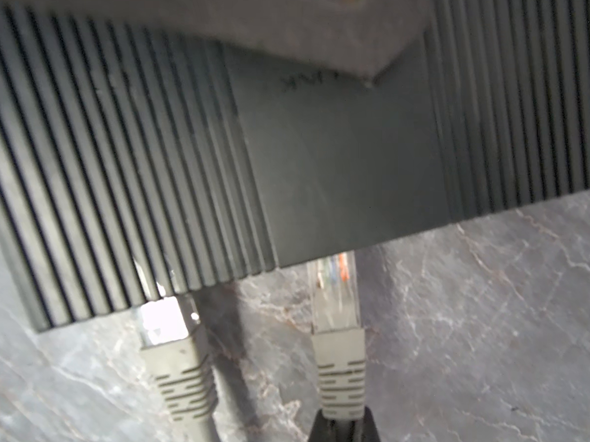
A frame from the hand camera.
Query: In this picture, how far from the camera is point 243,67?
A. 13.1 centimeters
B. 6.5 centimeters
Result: B
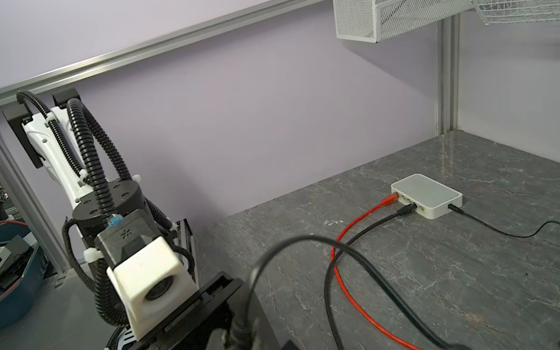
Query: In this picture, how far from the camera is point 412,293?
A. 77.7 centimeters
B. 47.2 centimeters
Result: B
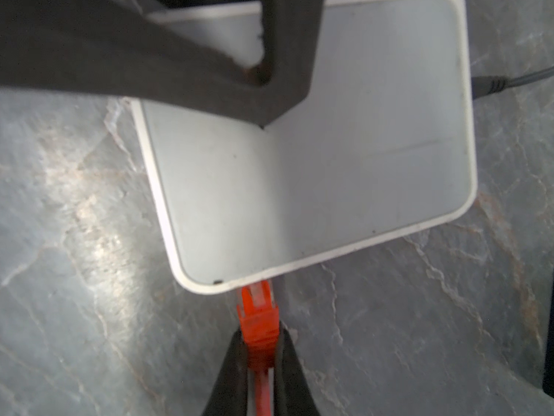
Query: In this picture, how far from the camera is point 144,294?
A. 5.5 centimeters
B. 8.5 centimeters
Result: B
